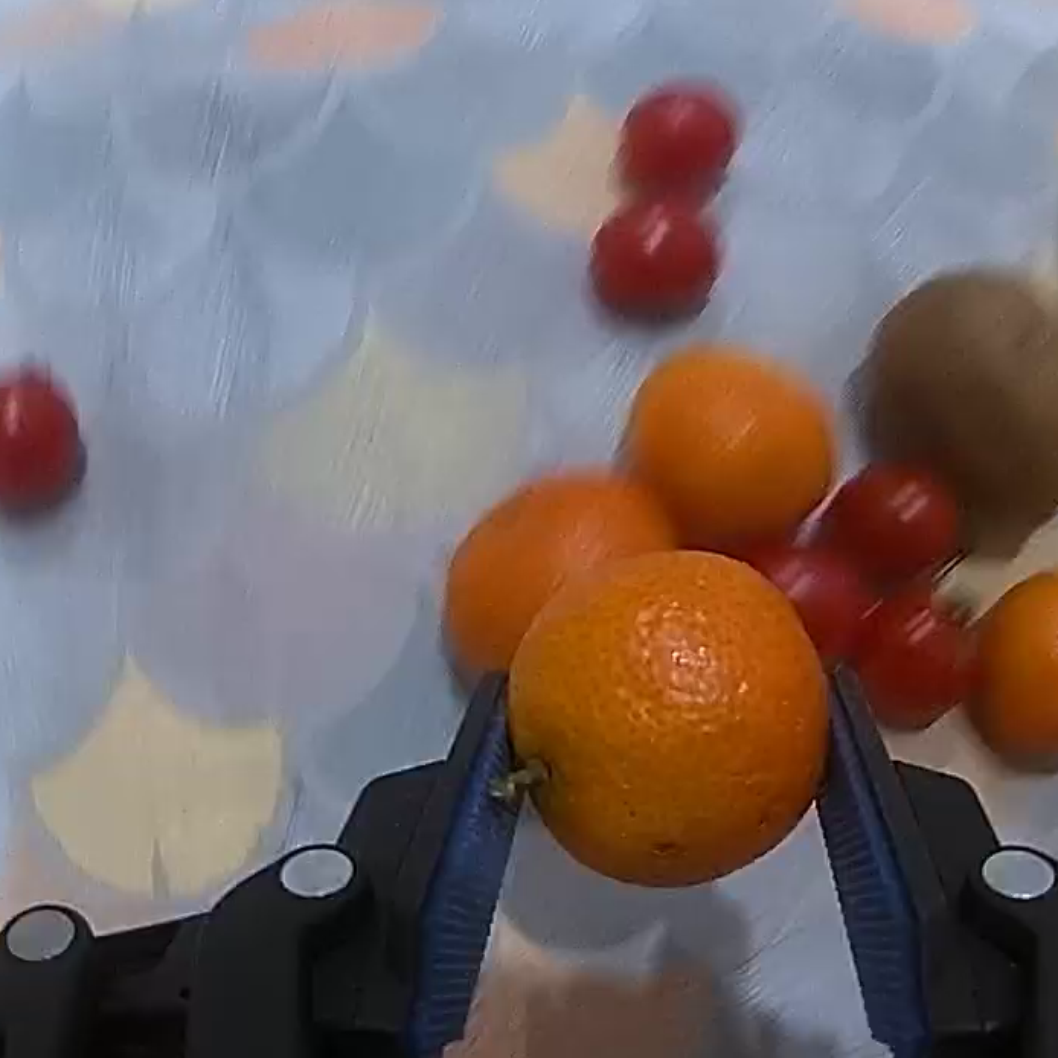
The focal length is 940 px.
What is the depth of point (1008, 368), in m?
0.189
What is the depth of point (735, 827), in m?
0.100
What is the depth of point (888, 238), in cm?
25.5
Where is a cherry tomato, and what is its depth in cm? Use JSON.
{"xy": [650, 261], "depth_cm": 21.2}
